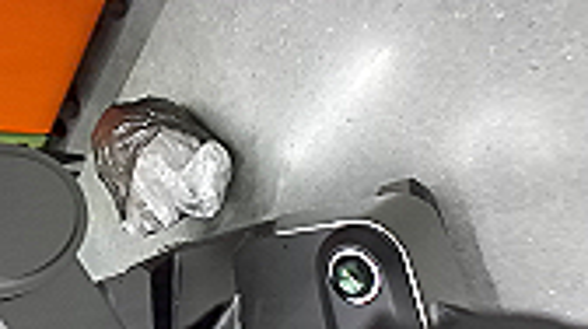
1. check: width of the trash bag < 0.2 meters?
nope
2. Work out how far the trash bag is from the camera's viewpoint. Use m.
0.647 meters
